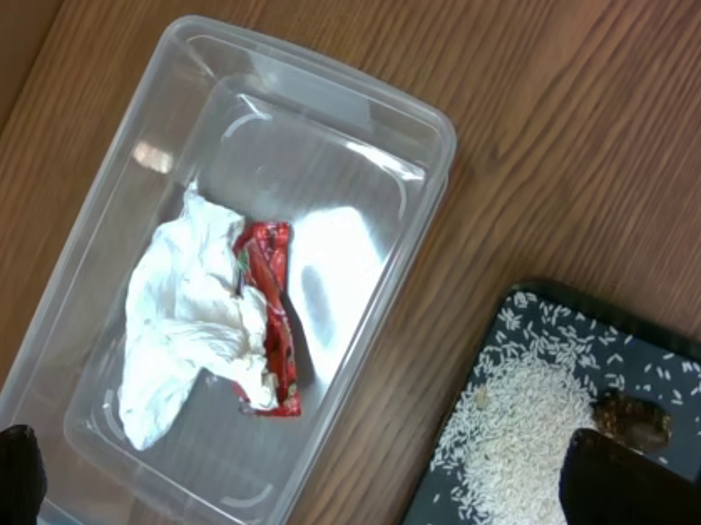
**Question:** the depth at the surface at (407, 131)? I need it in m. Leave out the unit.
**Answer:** 0.33

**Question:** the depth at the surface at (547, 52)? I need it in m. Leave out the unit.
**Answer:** 0.39

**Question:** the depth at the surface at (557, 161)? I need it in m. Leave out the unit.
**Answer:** 0.38

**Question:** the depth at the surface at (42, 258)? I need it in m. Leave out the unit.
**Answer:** 0.43

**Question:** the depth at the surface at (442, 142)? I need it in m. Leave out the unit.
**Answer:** 0.29

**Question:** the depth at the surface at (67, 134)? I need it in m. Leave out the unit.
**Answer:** 0.43

